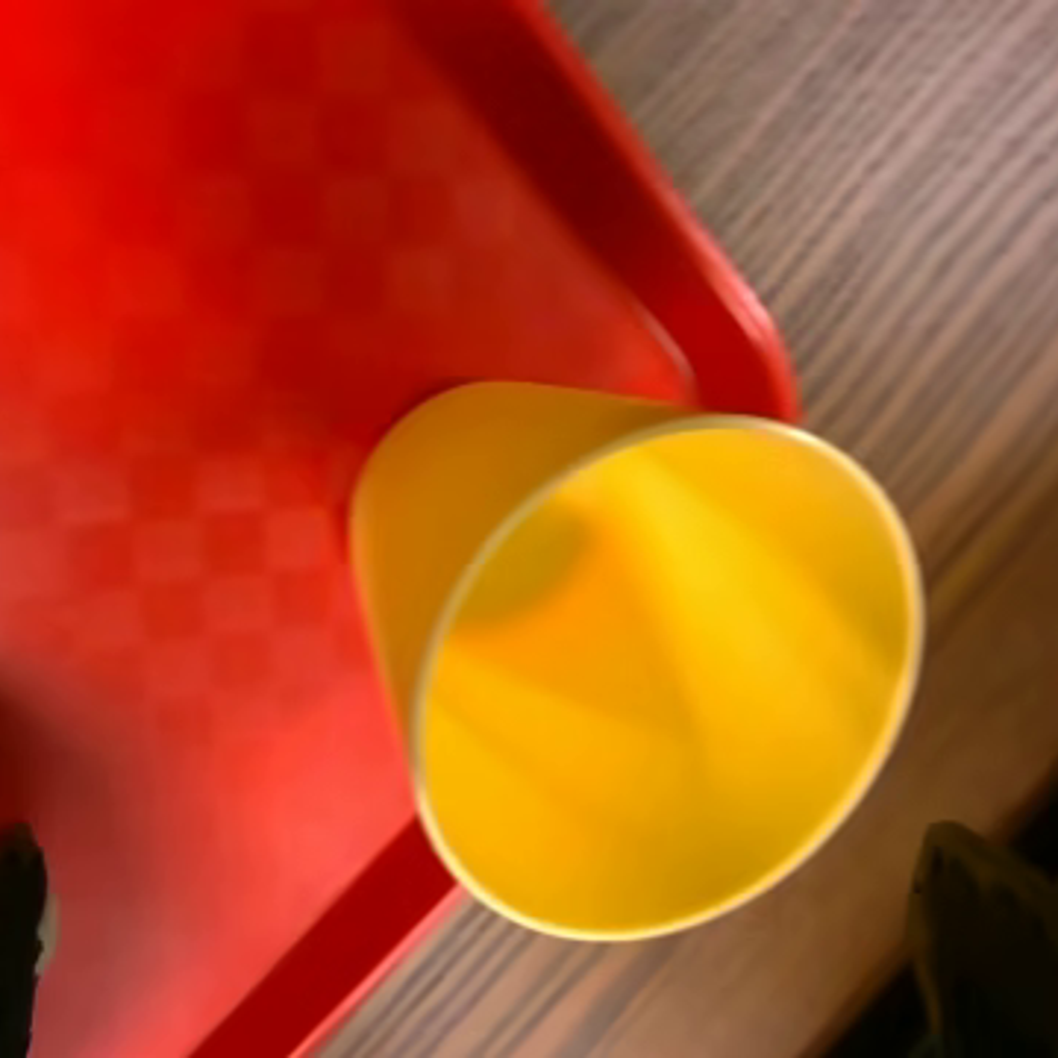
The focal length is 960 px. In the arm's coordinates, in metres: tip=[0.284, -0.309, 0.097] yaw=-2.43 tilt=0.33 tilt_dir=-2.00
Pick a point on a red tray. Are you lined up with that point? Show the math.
Red tray: pixel (69, 260)
Spot straight below the gripper: (325, 540)
Error right in the image ≈ -0.042 m
Error up in the image ≈ 0.054 m
Image right, in the arm's axes = (cos(yaw), sin(yaw)) = (cos(-2.43), sin(-2.43)) = (-0.757, -0.653)
Image up, in the arm's axes = (-sin(yaw), cos(yaw)) = (0.653, -0.757)
Move = error right × image right + error up × image up = -0.042 × (-0.757, -0.653) + 0.054 × (0.653, -0.757) = (0.067, -0.013) m
Target = tip + move = (0.284, -0.309) + (0.067, -0.013) = (0.351, -0.322) m
Length of the move = √(0.067² + (-0.013)²) = 0.068 m
Lined up (within 0.02 m)? 0.068 ≥ 0.02, so no
